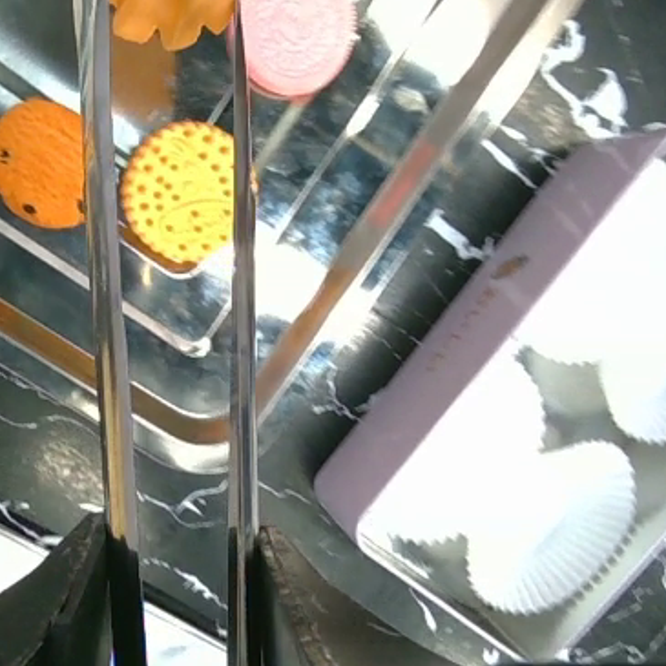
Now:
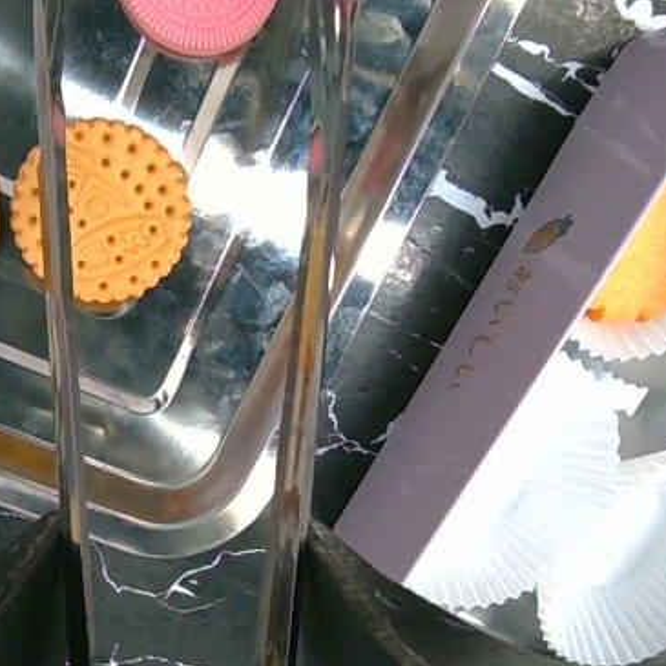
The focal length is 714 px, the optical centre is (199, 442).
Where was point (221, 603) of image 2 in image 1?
[219, 523]
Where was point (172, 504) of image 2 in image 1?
[197, 430]
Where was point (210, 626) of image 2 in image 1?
[207, 542]
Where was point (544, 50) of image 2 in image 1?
[521, 137]
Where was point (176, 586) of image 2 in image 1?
[186, 502]
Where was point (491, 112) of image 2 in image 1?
[478, 174]
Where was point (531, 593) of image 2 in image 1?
[464, 537]
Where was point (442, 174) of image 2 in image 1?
[438, 212]
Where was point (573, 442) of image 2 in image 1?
[508, 426]
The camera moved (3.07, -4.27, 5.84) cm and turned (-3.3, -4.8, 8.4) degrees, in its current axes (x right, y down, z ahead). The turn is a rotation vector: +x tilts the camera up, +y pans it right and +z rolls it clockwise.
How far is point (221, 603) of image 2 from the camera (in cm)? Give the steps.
Same point in image 1: (219, 523)
Lens distortion: small
Corrected for the turn = (219, 523) rotated by (3.3, 4.8, -8.4) degrees = (287, 474)
Disparity in y = 474 - 603 = -129 px
Pixels from centre = 474 - 442 = 32 px
Depth = (focal length * move down - pixels from centre * move ahead) / disparity = (714 * (-4.27) - 32 * 5.84) / (-129) = (-3048.78 - 186.88) / (-129) = -3235.66 / (-129) = 25.1 cm
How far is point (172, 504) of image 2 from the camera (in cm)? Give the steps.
Same point in image 1: (197, 430)
Lens distortion: small
Corrected for the turn = (197, 430) rotated by (3.3, 4.8, -8.4) degrees = (252, 385)
Disparity in y = 385 - 504 = -119 px
Pixels from centre = 385 - 442 = -57 px
Depth = (focal length * move down - pixels from centre * move ahead) / disparity = (714 * (-4.27) - (-57) * 5.84) / (-119) = (-3048.78 - (-332.88)) / (-119) = -2715.9 / (-119) = 22.8 cm
